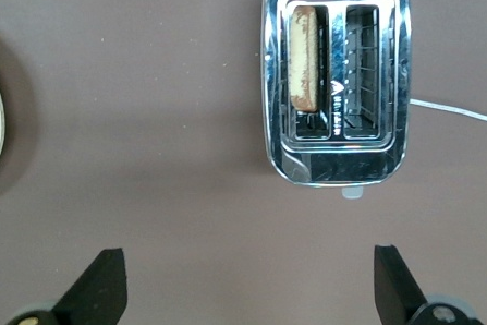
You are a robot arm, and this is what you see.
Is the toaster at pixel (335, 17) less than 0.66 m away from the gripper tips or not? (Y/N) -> Y
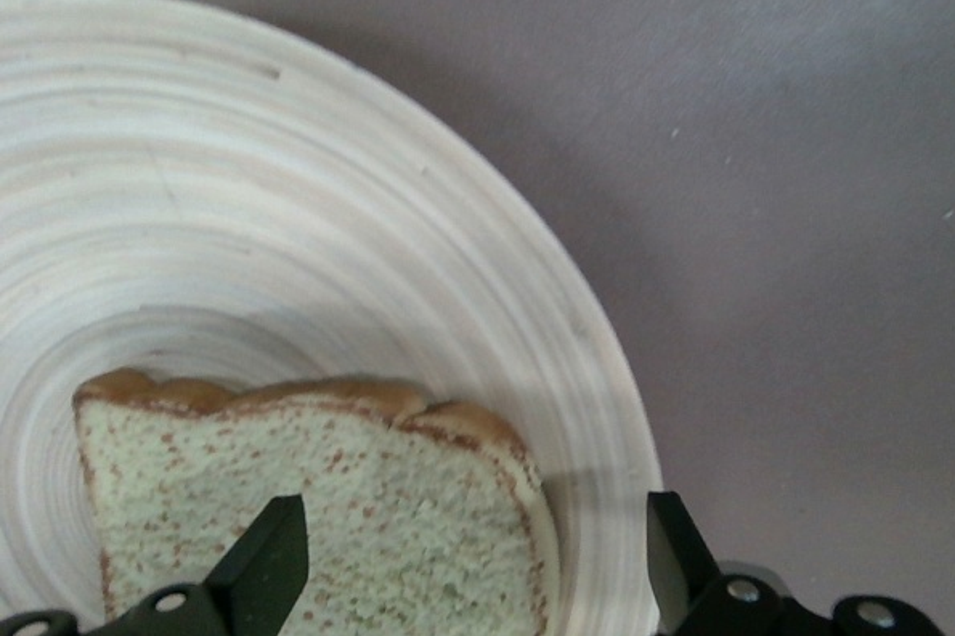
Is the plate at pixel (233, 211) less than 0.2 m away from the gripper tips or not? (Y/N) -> Y
